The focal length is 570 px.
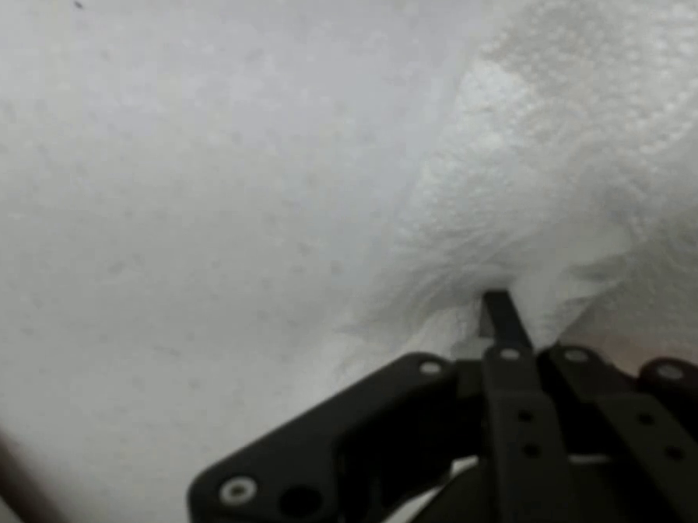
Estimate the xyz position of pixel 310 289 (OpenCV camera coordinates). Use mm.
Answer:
(-12, 9, 179)

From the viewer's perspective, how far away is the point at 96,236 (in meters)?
0.18

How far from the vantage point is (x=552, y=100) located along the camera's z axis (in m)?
0.14

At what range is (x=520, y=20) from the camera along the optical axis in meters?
0.13

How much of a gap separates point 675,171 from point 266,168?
0.11 meters

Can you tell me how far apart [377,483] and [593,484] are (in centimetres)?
4.0

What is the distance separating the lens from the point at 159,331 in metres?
0.20

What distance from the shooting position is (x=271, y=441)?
98 mm

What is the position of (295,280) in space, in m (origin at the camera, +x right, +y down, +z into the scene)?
(-0.016, 0.006, 0.178)

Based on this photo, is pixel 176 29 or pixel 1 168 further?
pixel 1 168

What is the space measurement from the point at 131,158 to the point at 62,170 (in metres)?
0.02

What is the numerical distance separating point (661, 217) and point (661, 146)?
20 millimetres

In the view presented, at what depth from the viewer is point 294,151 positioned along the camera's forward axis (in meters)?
0.16

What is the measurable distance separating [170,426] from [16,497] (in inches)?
3.75

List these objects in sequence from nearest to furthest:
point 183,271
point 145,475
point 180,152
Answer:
point 180,152 < point 183,271 < point 145,475

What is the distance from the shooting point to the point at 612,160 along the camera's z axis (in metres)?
0.14

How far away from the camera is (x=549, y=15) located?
0.13m

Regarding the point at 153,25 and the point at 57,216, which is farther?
the point at 57,216

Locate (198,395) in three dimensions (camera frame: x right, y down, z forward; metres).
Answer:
(-0.054, 0.048, 0.212)

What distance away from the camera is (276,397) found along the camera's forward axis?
20.5 centimetres

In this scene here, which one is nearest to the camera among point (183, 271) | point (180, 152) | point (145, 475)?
point (180, 152)

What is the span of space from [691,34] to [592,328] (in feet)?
0.27
